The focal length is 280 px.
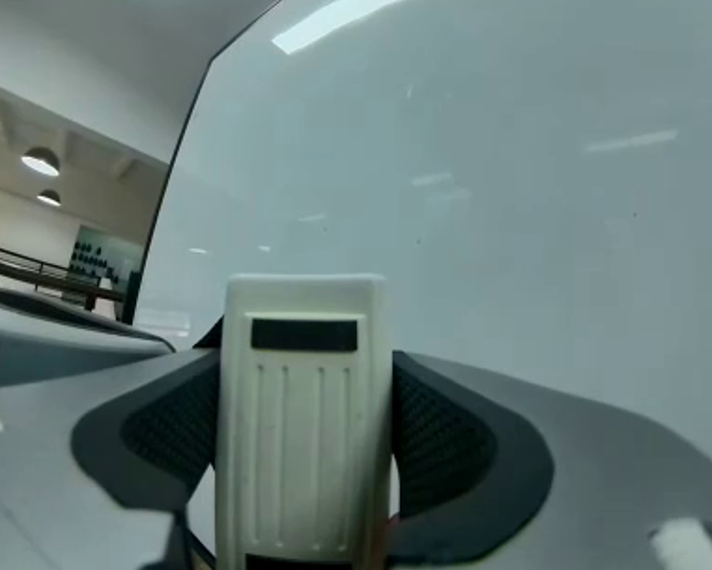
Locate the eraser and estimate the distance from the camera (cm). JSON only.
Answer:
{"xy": [301, 460], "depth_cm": 7.9}

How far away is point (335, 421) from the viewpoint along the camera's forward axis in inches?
3.21

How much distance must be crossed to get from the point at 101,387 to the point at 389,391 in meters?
0.079

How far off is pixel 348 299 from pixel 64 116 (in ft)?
9.139

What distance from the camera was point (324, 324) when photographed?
0.275 feet

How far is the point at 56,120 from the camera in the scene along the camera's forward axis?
3.997 feet

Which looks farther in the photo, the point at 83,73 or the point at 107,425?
the point at 83,73

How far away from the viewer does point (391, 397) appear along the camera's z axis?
3.52 inches

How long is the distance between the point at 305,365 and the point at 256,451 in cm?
3.0

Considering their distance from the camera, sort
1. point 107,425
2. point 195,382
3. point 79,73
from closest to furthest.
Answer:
point 107,425
point 195,382
point 79,73

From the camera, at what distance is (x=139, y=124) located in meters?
1.737

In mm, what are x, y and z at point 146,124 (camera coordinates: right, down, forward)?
(-1853, -1357, 1790)

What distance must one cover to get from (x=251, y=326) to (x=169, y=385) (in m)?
0.028

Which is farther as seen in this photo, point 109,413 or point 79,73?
point 79,73

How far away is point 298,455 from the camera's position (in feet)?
0.260

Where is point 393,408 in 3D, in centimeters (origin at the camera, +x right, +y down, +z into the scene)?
(1.2, 3.9, 9.0)

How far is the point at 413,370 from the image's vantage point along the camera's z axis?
0.276ft

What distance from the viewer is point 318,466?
0.260 feet
